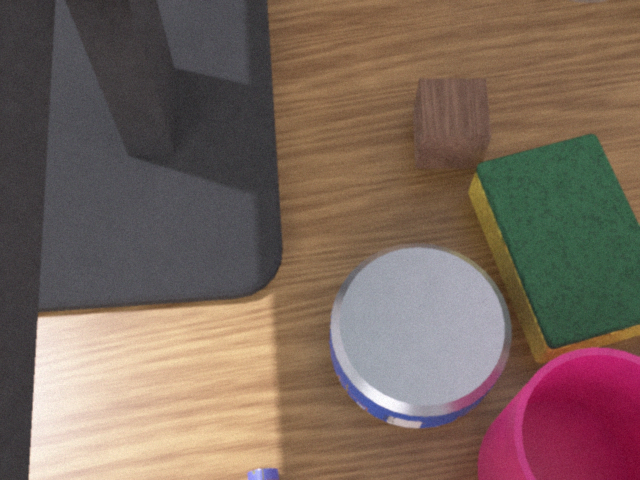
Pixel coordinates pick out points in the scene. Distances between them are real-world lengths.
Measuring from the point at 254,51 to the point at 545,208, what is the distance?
18.6cm

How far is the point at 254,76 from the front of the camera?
494 millimetres

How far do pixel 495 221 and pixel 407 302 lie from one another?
0.220 feet

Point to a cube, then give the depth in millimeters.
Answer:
(451, 123), 453 millimeters

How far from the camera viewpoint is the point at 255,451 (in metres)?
0.422

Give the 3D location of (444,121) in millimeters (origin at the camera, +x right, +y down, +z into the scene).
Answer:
(64, -61, 453)

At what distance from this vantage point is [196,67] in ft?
1.628

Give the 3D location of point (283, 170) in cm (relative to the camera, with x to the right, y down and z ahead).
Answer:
(-2.0, -3.8, 48.2)

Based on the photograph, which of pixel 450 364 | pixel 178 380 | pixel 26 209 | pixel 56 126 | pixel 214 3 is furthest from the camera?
pixel 214 3

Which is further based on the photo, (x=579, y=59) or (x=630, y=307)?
(x=579, y=59)

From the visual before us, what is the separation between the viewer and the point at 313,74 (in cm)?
50.7

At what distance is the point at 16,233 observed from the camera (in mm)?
277

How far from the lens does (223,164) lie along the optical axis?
0.472m

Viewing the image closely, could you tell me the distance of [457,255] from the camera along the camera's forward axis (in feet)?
1.396

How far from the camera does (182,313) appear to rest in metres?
0.449

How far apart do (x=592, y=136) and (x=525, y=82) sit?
0.218 ft

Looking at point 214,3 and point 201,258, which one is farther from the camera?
point 214,3

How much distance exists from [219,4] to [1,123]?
0.267 m
